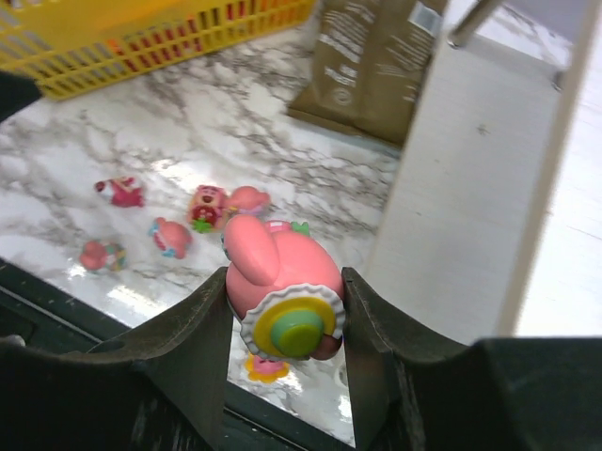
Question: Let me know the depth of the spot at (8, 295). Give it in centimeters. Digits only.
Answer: 47.3

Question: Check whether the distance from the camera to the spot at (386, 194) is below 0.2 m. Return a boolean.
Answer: false

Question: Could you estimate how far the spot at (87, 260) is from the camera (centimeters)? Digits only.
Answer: 42.6

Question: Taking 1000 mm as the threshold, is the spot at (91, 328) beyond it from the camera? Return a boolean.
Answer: false

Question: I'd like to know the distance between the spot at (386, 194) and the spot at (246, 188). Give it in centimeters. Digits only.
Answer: 20.3

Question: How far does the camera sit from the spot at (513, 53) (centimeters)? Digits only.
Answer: 50.4

